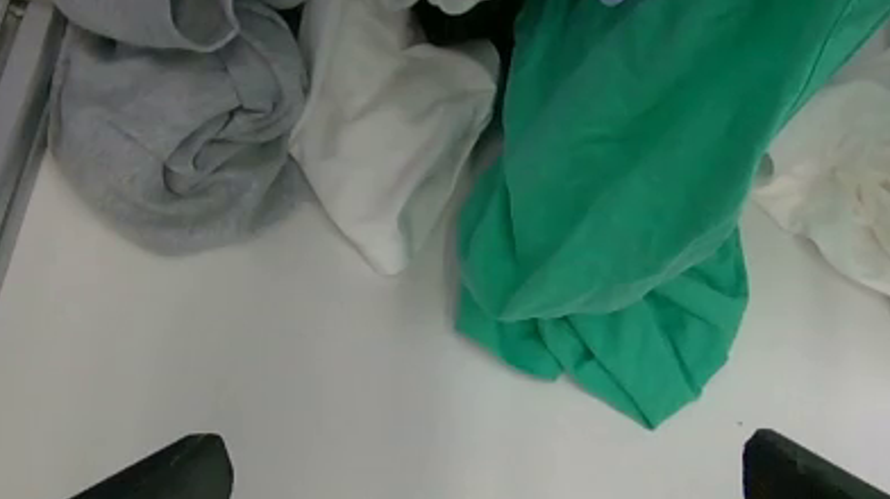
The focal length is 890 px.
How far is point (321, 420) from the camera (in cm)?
43.7
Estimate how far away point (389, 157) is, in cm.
45.2
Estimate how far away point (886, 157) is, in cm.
54.3
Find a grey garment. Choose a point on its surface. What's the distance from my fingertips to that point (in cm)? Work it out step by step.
Where the fingertips would meet: at (478, 453), depth ~ 14.9 cm
Grey garment: at (171, 139), depth ~ 41.3 cm
Forward = object depth - fingertip depth = 41.3 - 14.9 = 26.4 cm
Right of the fingertips ~ -14.2 cm
Down from the fingertips ~ -11.3 cm
Total distance = sqrt(forward**2 + right**2 + down**2) = sqrt(26.4**2 + (-14.2)**2 + (-11.3)**2) = 32.0 cm
